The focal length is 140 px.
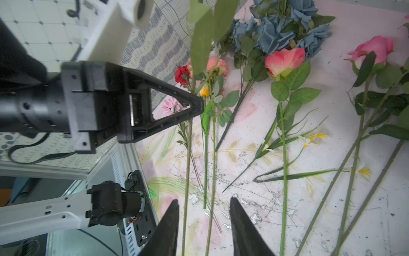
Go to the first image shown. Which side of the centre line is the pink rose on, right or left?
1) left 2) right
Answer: 2
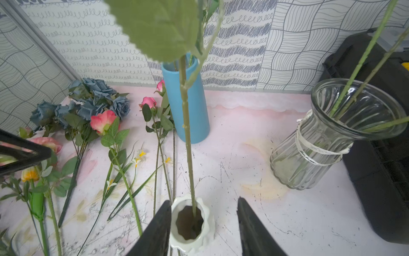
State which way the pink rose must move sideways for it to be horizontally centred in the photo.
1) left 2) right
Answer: 2
